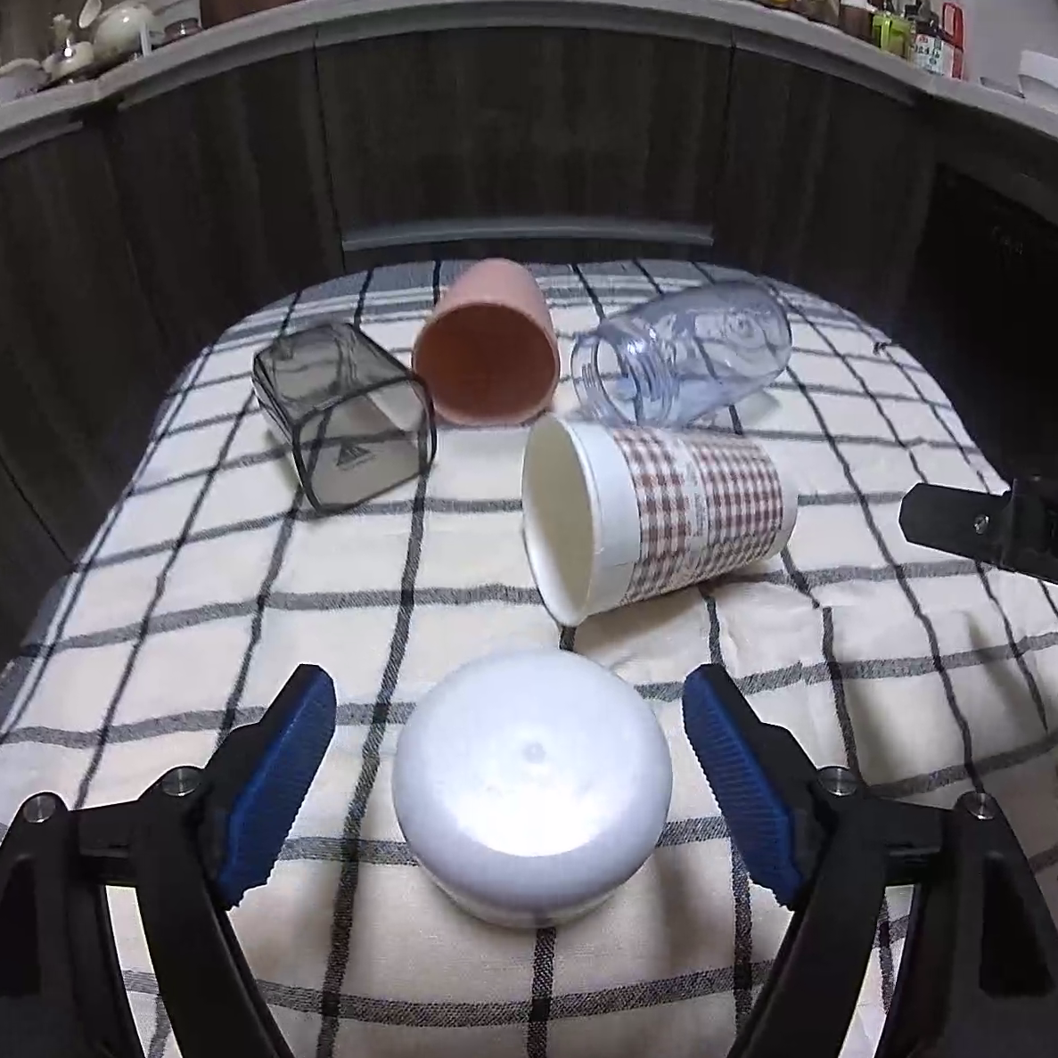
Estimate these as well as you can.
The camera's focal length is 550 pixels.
* **the white cup at (631, 516) measured width:** 57 millimeters
* **3D dist the cloth at (943, 677) to the white cup at (631, 516):** 165 millimeters
* **the white cup at (631, 516) camera depth:** 163 millimeters
